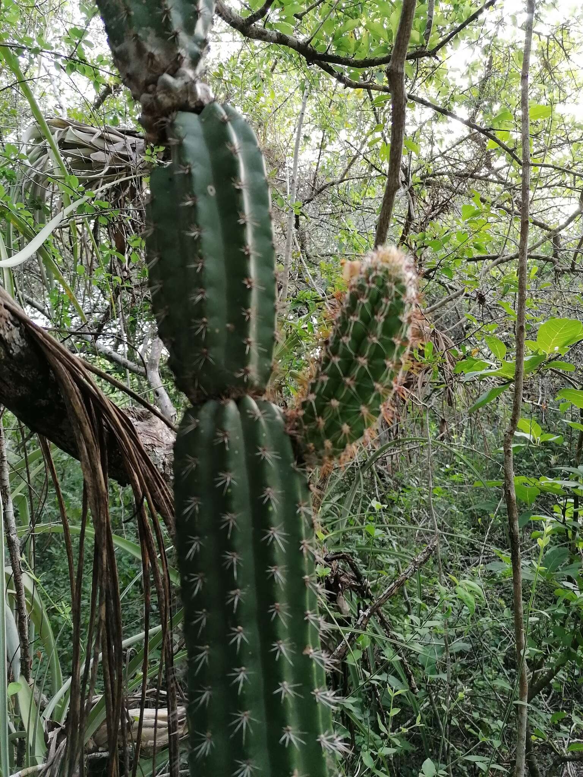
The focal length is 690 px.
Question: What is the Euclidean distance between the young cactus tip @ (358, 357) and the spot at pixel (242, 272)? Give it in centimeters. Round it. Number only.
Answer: 11

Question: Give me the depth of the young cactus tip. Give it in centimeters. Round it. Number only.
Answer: 54

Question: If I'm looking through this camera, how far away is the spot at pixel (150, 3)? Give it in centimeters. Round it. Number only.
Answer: 53

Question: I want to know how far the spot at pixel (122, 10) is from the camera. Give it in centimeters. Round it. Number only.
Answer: 53

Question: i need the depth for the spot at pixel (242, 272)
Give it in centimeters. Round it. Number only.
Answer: 54

